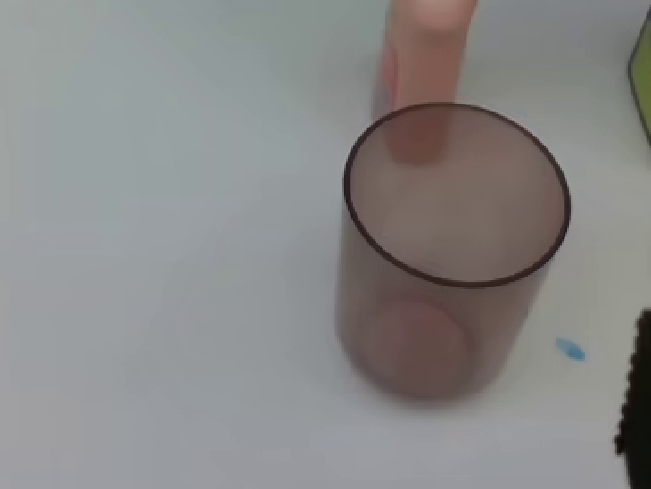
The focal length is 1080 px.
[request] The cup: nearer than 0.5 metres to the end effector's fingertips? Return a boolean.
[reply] true
